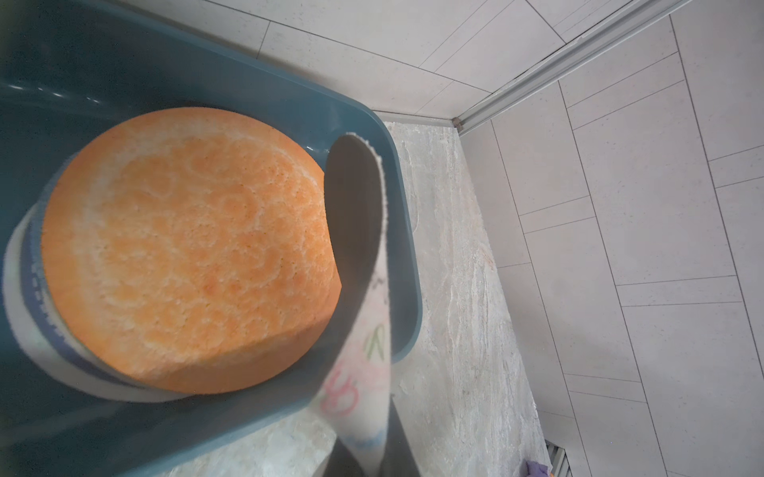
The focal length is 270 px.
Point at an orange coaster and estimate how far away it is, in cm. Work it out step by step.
Position in the image: (192, 275)
Edge pixels: (166, 109), (210, 393)
Span in pixels = sqrt((210 - 166)^2 + (393 - 109)^2) = 287 px
Physical span ≈ 20.6 cm
Depth = focal length * physical span / span in pixels = 270 * 20.6 / 287 = 19.4 cm
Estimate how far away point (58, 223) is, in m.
0.165
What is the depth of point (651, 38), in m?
0.388
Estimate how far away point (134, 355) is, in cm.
17.7
